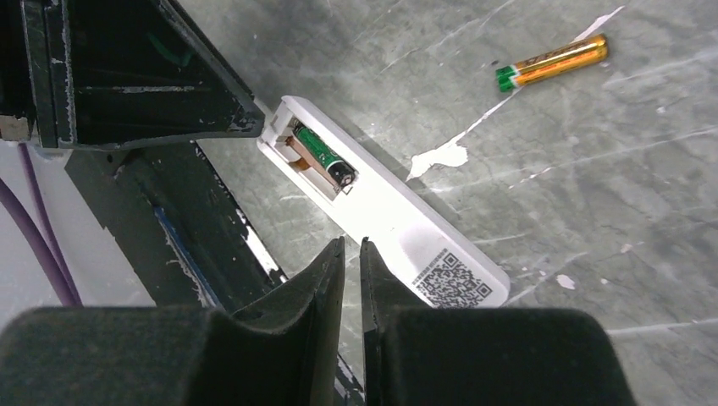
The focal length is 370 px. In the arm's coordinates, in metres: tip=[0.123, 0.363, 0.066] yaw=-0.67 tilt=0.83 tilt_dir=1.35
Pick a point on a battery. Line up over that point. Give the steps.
Battery: at (584, 52)
Spot straight below the gripper: (384, 230)
Offset right in the image ≈ 0.081 m
Offset up in the image ≈ 0.078 m
Image right, in the arm's axes = (cos(yaw), sin(yaw)) = (cos(-0.67), sin(-0.67)) = (0.784, -0.621)
Image up, in the arm's axes = (-sin(yaw), cos(yaw)) = (0.621, 0.784)
Move = offset right * image right + offset up * image up = 0.081 * (0.784, -0.621) + 0.078 * (0.621, 0.784) = (0.112, 0.011) m
Goal = tip + move = (0.123, 0.363) + (0.112, 0.011) = (0.235, 0.374) m
Length of the move = sqrt(0.112^2 + 0.011^2) = 0.113 m
Lined up before the move (within 0.02 m)? 0.113 >= 0.02, so no
